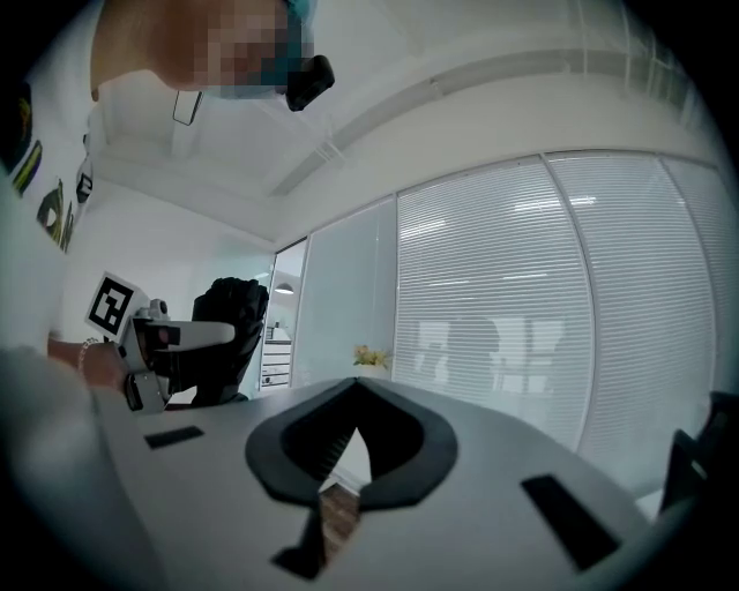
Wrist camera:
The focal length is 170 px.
### whether the spot at column 245, row 192 is farther from the viewer than the spot at column 413, row 316
Write 1 for yes and 0 for no.
1

### Work out which of the spot at column 252, row 277 and the spot at column 239, row 328 is closer to the camera.
spot at column 239, row 328

### The spot at column 323, row 253 nearer to the lens than the spot at column 350, row 373? Write 1 for yes and 0 for no.
0

### How far into the scene is the spot at column 218, row 271, counting from the camera? (Unit: metres)
1.93

